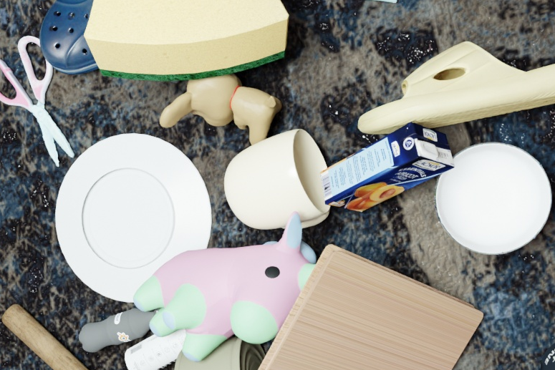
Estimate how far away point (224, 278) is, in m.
0.653
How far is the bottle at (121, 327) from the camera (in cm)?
79.6
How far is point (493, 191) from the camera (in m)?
0.655
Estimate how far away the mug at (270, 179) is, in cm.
72.8
